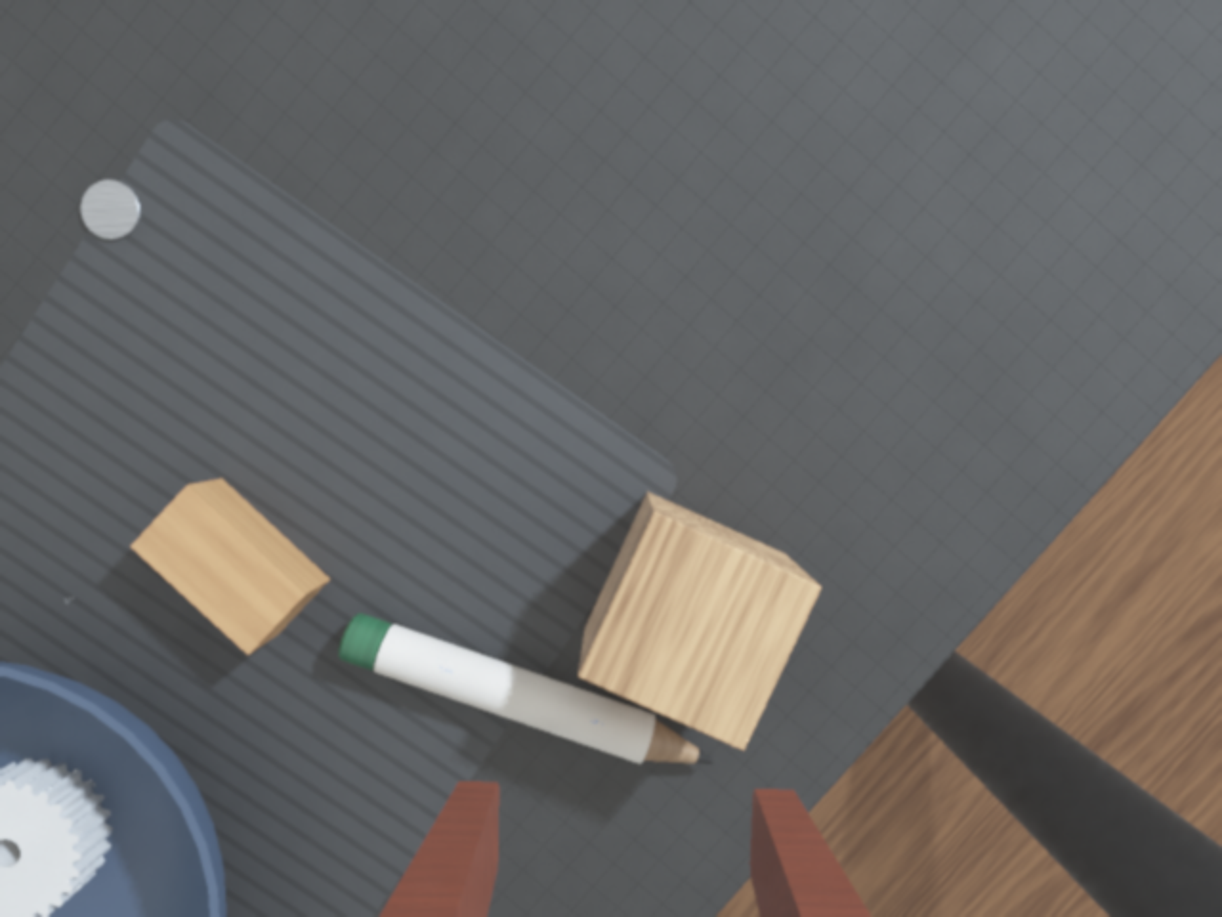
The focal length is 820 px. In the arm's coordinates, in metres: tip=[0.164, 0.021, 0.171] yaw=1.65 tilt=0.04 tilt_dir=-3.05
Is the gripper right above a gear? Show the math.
Gear: pixel (46, 835)
Where the gripper would land: (622, 660)
Offset right in the image ≈ -0.198 m
Offset up in the image ≈ -0.077 m
Image right, in the arm's axes = (cos(yaw), sin(yaw)) = (cos(1.65), sin(1.65)) = (-0.079, 0.997)
Image up, in the arm's axes = (-sin(yaw), cos(yaw)) = (-0.997, -0.079)
Move = offset right * image right + offset up * image up = -0.198 * (-0.079, 0.997) + (-0.077) * (-0.997, -0.079) = (0.092, -0.191) m
New position = tip + move = (0.164, 0.021) + (0.092, -0.191) = (0.256, -0.170) m
Distance to move = sqrt(0.092^2 + (-0.191)^2) = 0.212 m
Lined up (within 0.02 m)? 0.212 >= 0.02, so no
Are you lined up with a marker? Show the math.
Marker: pixel (512, 692)
Where the gripper would land: (622, 660)
Offset right in the image ≈ -0.037 m
Offset up in the image ≈ -0.024 m
Image right, in the arm's axes = (cos(yaw), sin(yaw)) = (cos(1.65), sin(1.65)) = (-0.079, 0.997)
Image up, in the arm's axes = (-sin(yaw), cos(yaw)) = (-0.997, -0.079)
Move = offset right * image right + offset up * image up = -0.037 * (-0.079, 0.997) + (-0.024) * (-0.997, -0.079) = (0.027, -0.035) m
New position = tip + move = (0.164, 0.021) + (0.027, -0.035) = (0.191, -0.014) m
Distance to move = sqrt(0.027^2 + (-0.035)^2) = 0.044 m
Lined up (within 0.02 m)? 0.044 >= 0.02, so no
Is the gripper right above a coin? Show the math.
Coin: pixel (111, 209)
Where the gripper would land: (622, 660)
Offset right in the image ≈ -0.183 m
Offset up in the image ≈ 0.141 m
Image right, in the arm's axes = (cos(yaw), sin(yaw)) = (cos(1.65), sin(1.65)) = (-0.079, 0.997)
Image up, in the arm's axes = (-sin(yaw), cos(yaw)) = (-0.997, -0.079)
Move = offset right * image right + offset up * image up = -0.183 * (-0.079, 0.997) + 0.141 * (-0.997, -0.079) = (-0.126, -0.194) m
New position = tip + move = (0.164, 0.021) + (-0.126, -0.194) = (0.038, -0.173) m
Distance to move = sqrt((-0.126)^2 + (-0.194)^2) = 0.231 m
Lined up (within 0.02 m)? 0.231 >= 0.02, so no
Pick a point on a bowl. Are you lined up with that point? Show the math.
Bowl: pixel (132, 793)
Where the gripper would land: (622, 660)
Offset right in the image ≈ -0.178 m
Offset up in the image ≈ -0.070 m
Image right, in the arm's axes = (cos(yaw), sin(yaw)) = (cos(1.65), sin(1.65)) = (-0.079, 0.997)
Image up, in the arm's axes = (-sin(yaw), cos(yaw)) = (-0.997, -0.079)
Move = offset right * image right + offset up * image up = -0.178 * (-0.079, 0.997) + (-0.070) * (-0.997, -0.079) = (0.084, -0.172) m
New position = tip + move = (0.164, 0.021) + (0.084, -0.172) = (0.248, -0.151) m
Distance to move = sqrt(0.084^2 + (-0.172)^2) = 0.191 m
Lined up (within 0.02 m)? 0.191 >= 0.02, so no
